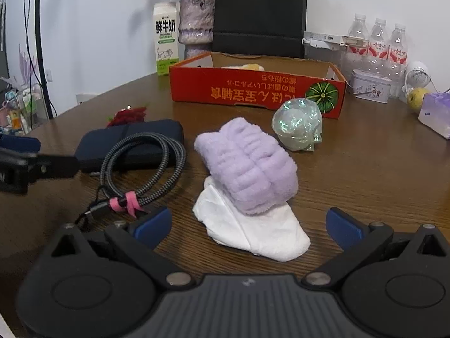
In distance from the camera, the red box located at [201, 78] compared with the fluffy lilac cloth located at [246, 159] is farther.
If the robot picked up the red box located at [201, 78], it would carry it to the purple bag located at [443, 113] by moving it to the right in the frame.
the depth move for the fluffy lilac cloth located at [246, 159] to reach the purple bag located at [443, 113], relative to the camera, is farther
